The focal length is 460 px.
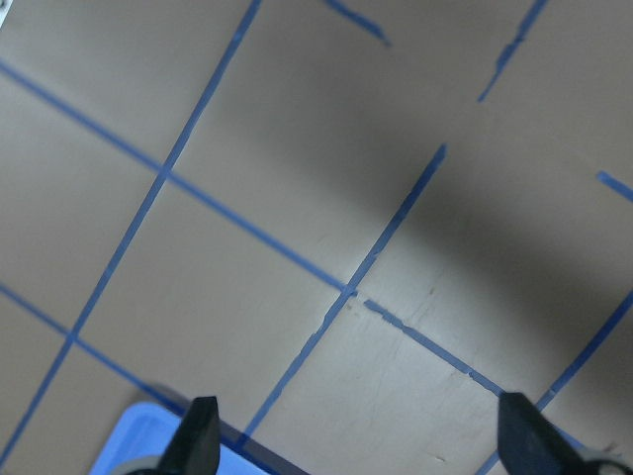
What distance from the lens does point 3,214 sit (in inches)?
21.07

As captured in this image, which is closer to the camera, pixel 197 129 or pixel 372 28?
pixel 372 28

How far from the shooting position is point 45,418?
572 mm

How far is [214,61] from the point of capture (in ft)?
1.569

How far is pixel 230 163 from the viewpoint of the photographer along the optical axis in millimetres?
492

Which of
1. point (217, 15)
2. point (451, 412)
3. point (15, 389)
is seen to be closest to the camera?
point (217, 15)

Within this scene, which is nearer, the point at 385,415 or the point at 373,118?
the point at 373,118

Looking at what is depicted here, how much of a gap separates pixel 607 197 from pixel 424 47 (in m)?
0.232

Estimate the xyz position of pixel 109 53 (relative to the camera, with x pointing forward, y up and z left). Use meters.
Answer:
(0.491, 0.199, 0.225)

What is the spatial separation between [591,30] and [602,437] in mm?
415

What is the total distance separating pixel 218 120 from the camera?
487mm

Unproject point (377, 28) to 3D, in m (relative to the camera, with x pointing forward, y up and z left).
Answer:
(0.453, 0.208, -0.057)

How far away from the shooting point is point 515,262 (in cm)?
47.0

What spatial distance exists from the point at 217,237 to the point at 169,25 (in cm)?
22.8

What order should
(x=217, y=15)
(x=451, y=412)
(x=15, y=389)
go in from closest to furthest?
1. (x=217, y=15)
2. (x=451, y=412)
3. (x=15, y=389)

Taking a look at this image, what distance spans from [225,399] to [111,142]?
0.319 meters

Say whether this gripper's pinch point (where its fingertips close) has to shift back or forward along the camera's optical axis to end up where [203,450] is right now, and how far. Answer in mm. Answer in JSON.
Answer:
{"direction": "back", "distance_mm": 34}

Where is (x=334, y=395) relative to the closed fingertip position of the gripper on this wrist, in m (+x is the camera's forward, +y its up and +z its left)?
(0.357, -0.119, -0.005)

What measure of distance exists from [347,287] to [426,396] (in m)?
0.149

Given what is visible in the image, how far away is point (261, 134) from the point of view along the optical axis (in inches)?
19.02

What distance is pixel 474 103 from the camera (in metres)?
0.452

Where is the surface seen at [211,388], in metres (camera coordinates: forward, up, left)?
(0.536, -0.174, 0.126)

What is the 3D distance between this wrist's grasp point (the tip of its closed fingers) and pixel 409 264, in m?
0.336

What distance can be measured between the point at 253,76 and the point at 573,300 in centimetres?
40.1

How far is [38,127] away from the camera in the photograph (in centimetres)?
51.4

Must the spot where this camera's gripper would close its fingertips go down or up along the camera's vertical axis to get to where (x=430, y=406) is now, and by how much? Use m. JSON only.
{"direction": "down", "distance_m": 0.126}

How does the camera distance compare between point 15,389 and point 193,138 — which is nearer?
point 193,138
